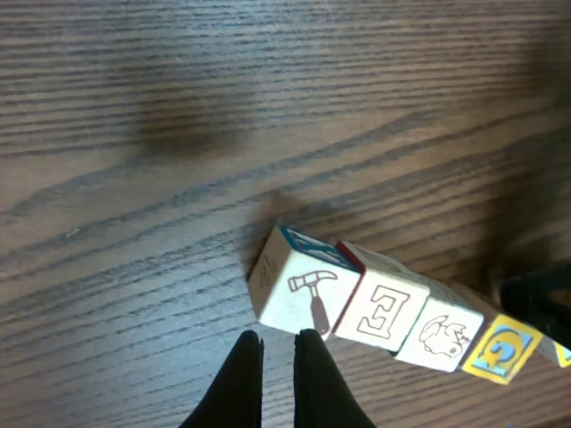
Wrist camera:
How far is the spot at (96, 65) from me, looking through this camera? Roughly 12.7 cm.
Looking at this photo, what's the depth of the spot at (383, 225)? Roughly 17.1 cm.
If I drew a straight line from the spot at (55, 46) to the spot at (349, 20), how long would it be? I get 10.2 cm.
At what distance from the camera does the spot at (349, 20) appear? Roughly 14.2 cm from the viewpoint.
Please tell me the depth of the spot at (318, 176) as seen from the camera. About 15.7 cm from the camera.
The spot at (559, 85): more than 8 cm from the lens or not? Yes
